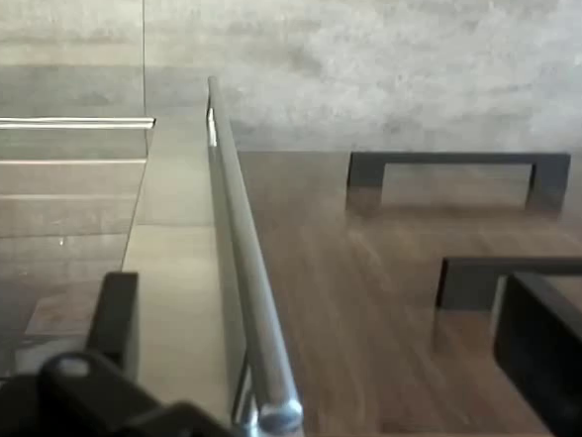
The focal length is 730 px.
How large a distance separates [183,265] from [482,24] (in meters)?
0.681

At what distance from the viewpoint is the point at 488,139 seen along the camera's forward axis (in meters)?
0.999

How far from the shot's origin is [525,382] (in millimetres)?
160

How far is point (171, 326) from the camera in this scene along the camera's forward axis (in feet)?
1.059

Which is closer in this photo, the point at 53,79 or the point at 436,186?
the point at 436,186

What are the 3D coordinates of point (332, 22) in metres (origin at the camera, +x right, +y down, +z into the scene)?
(0.048, -0.242, 0.922)

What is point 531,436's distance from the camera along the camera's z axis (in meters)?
0.351

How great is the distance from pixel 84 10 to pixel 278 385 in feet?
2.545

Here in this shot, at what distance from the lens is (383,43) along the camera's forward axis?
93.9cm

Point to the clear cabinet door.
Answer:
(180,259)

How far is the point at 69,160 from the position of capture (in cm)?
75.9

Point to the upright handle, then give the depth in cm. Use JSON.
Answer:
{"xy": [250, 274], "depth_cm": 28.4}

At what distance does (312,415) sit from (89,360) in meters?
0.250

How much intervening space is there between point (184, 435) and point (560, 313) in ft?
0.281

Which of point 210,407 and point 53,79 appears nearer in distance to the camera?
point 210,407

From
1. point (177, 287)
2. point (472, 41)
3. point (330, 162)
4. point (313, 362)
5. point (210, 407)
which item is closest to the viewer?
point (210, 407)

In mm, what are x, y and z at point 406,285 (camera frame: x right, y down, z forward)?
(77, 46, 513)

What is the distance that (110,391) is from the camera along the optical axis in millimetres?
106

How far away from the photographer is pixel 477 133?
994 millimetres
